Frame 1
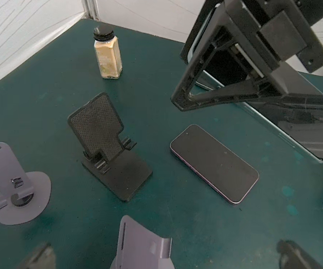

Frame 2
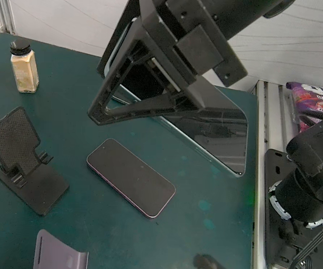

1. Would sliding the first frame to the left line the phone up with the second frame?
yes
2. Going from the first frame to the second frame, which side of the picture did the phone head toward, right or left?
left
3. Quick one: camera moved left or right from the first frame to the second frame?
right
